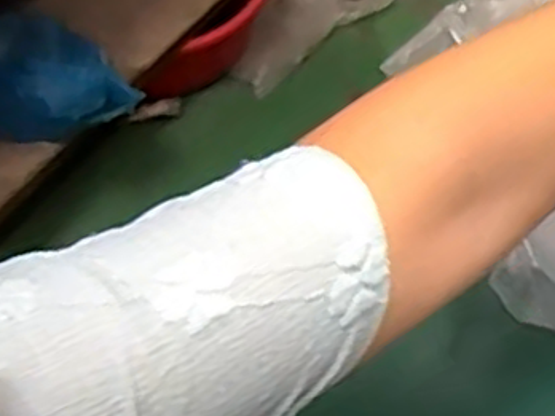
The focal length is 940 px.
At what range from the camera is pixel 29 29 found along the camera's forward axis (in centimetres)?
125.5

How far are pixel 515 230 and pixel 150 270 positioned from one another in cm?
13.7

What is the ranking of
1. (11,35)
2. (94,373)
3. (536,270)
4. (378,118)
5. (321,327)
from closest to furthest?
(94,373), (321,327), (378,118), (536,270), (11,35)

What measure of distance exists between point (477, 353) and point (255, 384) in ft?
1.117

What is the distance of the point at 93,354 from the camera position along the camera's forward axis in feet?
0.775

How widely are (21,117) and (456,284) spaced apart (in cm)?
102.5

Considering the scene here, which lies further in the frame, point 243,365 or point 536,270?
point 536,270

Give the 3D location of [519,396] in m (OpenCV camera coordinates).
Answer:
(0.146, 0.114, 0.573)

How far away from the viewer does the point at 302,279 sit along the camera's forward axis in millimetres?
266

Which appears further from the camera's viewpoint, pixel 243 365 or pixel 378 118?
pixel 378 118

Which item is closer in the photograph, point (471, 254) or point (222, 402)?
point (222, 402)

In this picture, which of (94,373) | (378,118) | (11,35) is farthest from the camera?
(11,35)

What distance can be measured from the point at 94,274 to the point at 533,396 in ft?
1.283

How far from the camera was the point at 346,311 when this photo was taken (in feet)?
0.901

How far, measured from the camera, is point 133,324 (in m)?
0.245

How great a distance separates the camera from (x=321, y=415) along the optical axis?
1.891ft

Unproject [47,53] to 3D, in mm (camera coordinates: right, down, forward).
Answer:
(-306, -205, 1236)

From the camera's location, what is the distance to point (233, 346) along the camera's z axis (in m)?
0.255

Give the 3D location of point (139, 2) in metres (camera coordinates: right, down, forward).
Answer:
(-0.226, -0.338, 1.527)

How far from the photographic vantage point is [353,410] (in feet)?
1.895

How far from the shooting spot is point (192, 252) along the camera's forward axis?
264 millimetres

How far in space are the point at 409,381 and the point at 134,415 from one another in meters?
0.361

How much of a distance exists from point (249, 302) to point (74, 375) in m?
0.052
